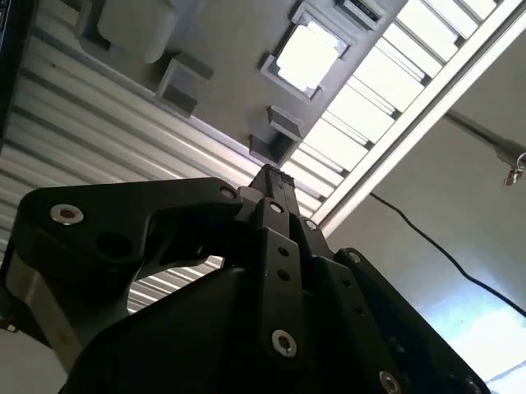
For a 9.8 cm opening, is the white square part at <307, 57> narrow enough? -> Yep
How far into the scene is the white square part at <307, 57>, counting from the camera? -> Roughly 27.4 cm from the viewpoint.
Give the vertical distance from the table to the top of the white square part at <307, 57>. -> It reaches 2.2 cm.
